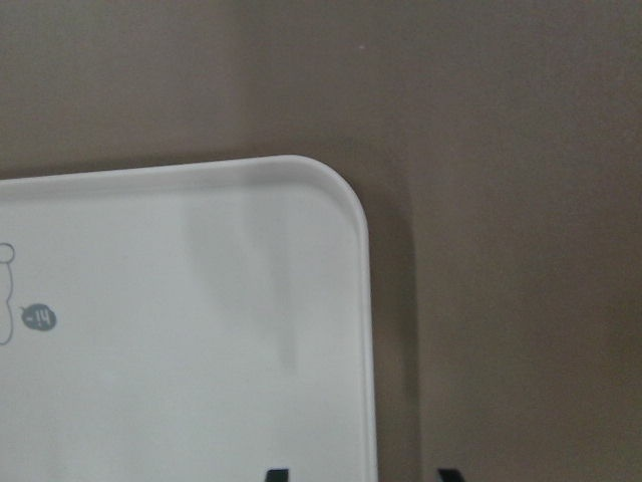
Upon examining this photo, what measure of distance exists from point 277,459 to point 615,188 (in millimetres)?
185

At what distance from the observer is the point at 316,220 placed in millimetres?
201

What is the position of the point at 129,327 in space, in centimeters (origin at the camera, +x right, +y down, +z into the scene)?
(-10.0, 4.6, 24.2)

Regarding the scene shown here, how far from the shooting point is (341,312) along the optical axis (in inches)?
7.94

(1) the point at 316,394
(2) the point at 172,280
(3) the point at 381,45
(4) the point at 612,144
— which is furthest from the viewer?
(2) the point at 172,280

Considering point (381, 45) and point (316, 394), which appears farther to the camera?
point (316, 394)

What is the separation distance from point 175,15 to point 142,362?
173 mm

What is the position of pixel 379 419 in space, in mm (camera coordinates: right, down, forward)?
(25, 79, 204)

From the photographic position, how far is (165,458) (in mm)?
241

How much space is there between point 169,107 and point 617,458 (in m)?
0.24

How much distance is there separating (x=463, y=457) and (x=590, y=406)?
54 millimetres

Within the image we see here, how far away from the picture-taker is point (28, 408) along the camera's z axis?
273mm

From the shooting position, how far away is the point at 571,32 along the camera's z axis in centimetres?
16.5

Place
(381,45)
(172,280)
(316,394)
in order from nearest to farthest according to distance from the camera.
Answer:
(381,45)
(316,394)
(172,280)

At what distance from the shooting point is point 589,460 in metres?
0.18

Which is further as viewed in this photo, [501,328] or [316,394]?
[316,394]

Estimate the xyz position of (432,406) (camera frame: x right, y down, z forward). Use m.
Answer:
(0.047, 0.070, 0.195)

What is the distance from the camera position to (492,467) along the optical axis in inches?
7.47

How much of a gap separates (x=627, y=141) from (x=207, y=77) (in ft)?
0.57

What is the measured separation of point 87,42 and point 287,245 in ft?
0.50

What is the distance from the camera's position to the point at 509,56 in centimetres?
17.2

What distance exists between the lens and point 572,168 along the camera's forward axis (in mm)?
169

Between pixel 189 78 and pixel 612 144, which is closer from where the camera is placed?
pixel 612 144
